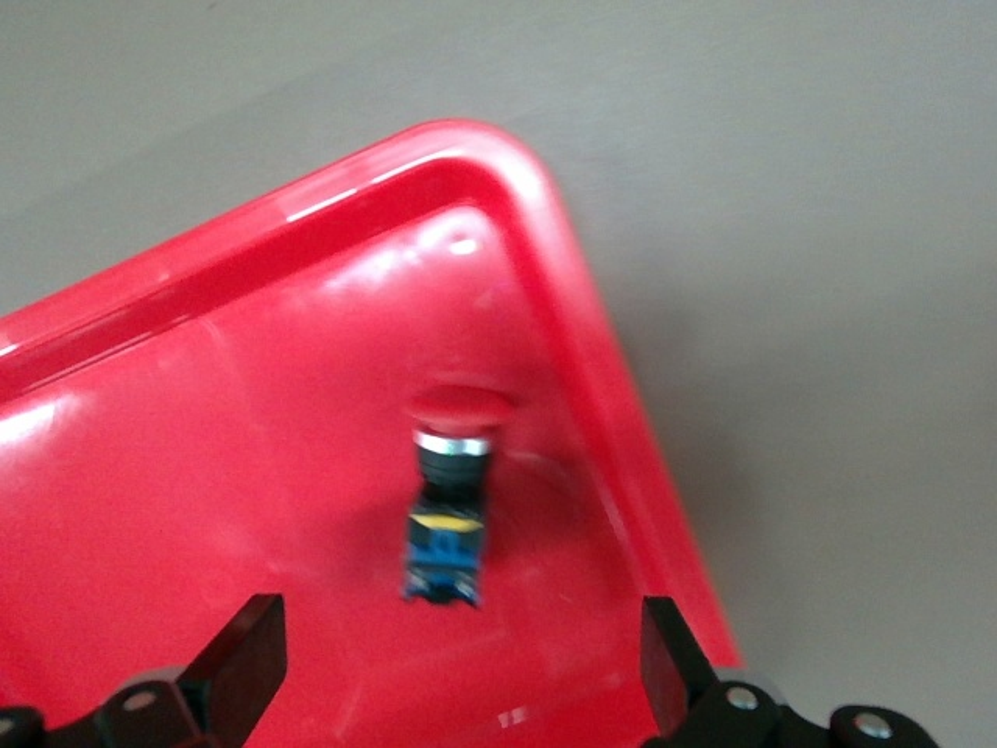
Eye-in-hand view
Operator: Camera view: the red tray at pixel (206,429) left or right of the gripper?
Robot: Left.
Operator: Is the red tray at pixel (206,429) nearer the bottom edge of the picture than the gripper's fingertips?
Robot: No.
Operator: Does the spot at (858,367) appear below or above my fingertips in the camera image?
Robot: Above.
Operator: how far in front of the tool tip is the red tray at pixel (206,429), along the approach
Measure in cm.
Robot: 9.1 cm.
